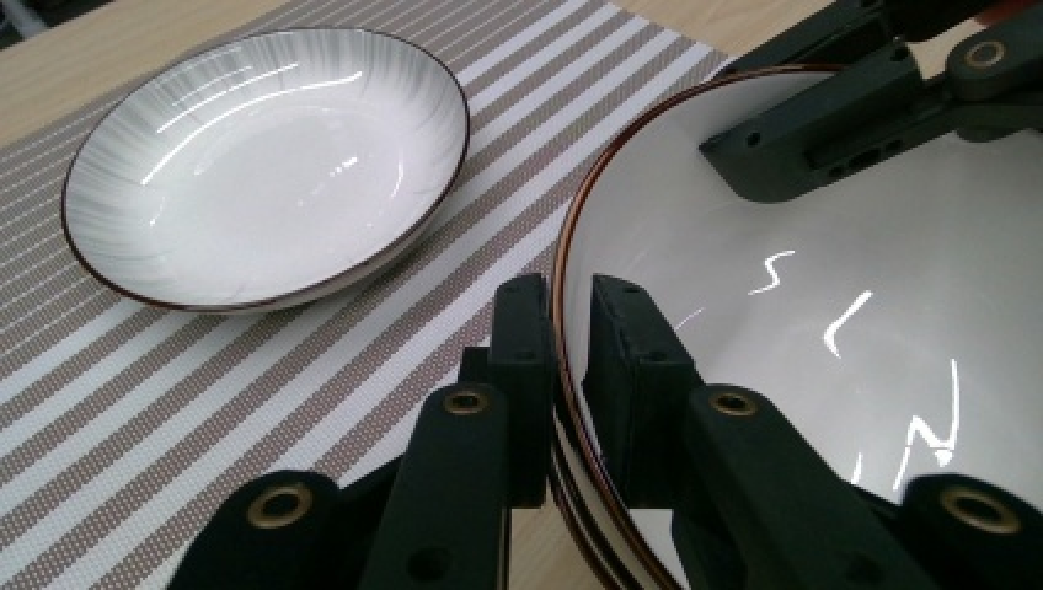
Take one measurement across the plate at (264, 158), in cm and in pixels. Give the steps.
Actual size ≈ 17.6 cm
Edges: (62, 223), (468, 122)
Apparent size = √((468 - 62)² + (223 - 122)²) = 418 px
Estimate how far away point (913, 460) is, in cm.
12.6
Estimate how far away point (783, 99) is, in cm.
10.3
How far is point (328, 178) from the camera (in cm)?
26.5
